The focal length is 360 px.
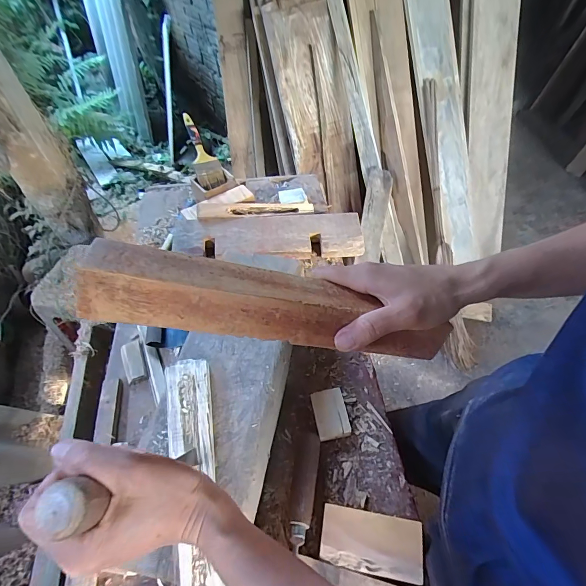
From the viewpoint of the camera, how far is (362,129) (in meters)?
1.175

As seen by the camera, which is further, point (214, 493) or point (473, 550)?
point (473, 550)

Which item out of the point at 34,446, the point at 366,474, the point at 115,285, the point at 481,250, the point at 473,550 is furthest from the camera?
the point at 481,250

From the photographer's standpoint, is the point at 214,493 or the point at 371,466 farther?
the point at 371,466

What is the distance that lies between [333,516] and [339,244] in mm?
526

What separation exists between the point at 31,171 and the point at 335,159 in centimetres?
102.1

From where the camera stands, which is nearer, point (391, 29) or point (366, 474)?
point (366, 474)

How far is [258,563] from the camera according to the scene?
0.226 m

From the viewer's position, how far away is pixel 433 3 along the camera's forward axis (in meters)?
1.130

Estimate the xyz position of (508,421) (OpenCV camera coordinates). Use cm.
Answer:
(15.9, 9.5, 26.4)

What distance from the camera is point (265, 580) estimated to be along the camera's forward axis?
0.219 metres

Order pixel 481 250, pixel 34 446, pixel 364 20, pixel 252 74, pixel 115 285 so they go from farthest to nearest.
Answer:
pixel 481 250 → pixel 252 74 → pixel 364 20 → pixel 34 446 → pixel 115 285

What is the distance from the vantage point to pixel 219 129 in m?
1.916

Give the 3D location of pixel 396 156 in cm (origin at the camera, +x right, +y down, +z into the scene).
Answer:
(34.4, -45.4, 118.1)

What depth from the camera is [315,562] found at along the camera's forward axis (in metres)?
0.445

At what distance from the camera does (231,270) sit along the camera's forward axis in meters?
0.272

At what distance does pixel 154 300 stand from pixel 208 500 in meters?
0.143

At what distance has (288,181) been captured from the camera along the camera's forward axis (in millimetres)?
1017

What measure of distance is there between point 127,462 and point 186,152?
5.745ft

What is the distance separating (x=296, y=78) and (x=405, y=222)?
613 mm

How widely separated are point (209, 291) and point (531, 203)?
80.34 inches

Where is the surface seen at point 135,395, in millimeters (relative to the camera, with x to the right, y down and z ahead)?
(-276, 180, 624)

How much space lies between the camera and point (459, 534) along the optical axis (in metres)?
0.299
